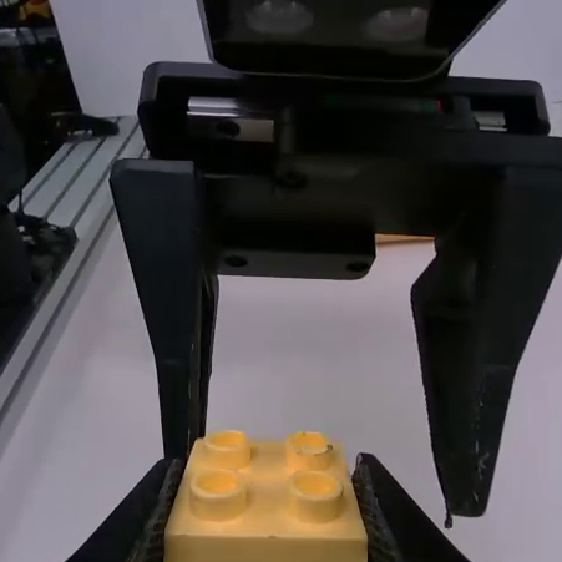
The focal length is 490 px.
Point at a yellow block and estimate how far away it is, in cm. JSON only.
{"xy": [267, 523], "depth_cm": 7.6}
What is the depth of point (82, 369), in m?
0.399
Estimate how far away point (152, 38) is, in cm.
73.3
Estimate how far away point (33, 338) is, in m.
0.393
